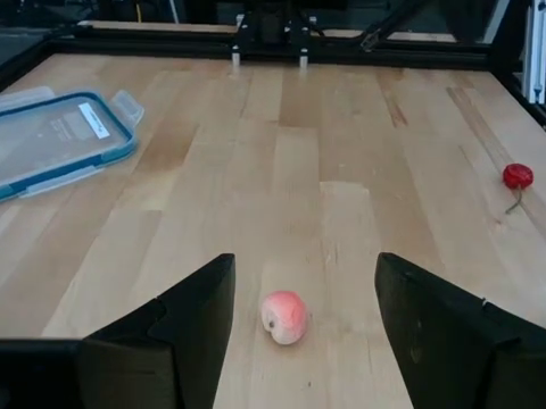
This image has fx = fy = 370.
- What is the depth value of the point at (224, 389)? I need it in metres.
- 0.213 meters
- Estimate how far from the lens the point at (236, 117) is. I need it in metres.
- 0.457 meters
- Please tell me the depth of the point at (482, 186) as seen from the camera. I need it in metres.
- 0.365 meters
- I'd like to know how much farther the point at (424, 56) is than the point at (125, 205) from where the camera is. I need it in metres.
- 0.255 meters
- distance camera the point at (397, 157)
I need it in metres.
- 0.401 meters
